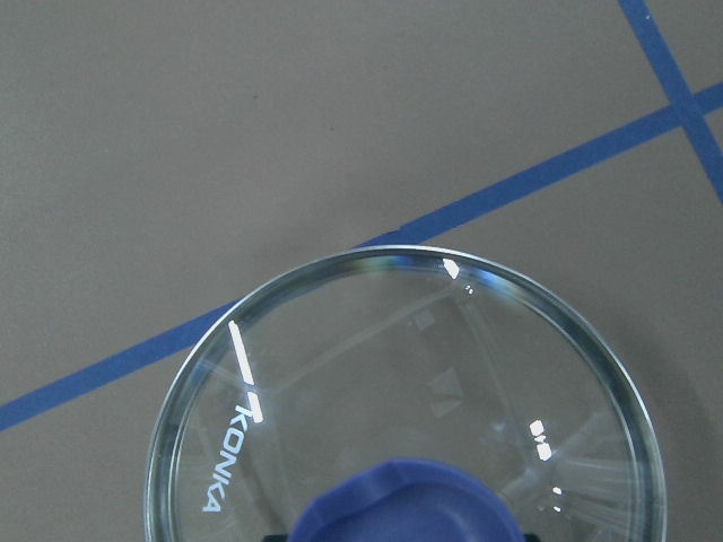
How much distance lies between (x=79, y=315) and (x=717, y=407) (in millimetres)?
270

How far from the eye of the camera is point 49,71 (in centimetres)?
23.2

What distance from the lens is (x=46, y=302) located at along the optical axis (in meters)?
0.23

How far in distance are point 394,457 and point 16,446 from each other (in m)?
0.16

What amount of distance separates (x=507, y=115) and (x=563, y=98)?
25 millimetres

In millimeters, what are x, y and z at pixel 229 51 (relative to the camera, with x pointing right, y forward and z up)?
(-58, 229, 97)

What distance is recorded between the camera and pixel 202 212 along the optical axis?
0.741 ft

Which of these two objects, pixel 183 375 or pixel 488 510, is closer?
pixel 488 510

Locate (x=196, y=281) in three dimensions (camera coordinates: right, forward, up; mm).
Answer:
(-71, 225, -4)

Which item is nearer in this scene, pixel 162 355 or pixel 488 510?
pixel 488 510

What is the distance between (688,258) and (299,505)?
7.49 inches

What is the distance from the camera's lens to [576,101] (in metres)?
0.22

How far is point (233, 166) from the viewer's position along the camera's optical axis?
0.23 m

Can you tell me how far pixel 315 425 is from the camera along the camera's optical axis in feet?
0.71

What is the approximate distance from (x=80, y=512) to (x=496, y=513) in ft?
0.58

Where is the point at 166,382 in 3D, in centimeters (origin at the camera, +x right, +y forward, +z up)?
(-8.3, 22.3, -4.6)

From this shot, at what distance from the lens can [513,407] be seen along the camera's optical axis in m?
0.21

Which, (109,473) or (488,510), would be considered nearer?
(488,510)

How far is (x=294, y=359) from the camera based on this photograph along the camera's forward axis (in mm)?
217

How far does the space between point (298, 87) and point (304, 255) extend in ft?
0.24

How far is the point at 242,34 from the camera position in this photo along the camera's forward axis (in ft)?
0.75
